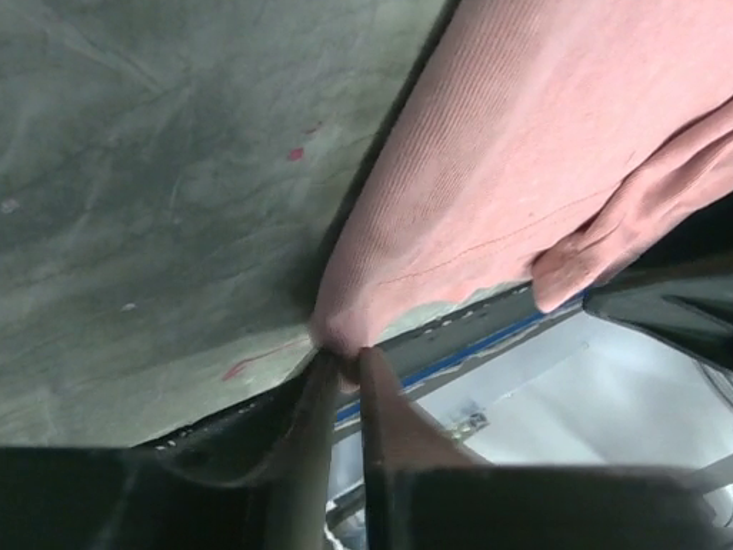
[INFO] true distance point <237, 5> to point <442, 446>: 6.4 centimeters.
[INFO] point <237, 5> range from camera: 6.3 centimeters.
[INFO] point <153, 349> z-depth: 12.1 centimeters.
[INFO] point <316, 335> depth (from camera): 14.6 centimeters.
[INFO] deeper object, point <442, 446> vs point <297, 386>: Point <297, 386>.
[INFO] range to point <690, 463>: 86.4 centimeters.
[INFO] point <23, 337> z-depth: 9.2 centimeters.
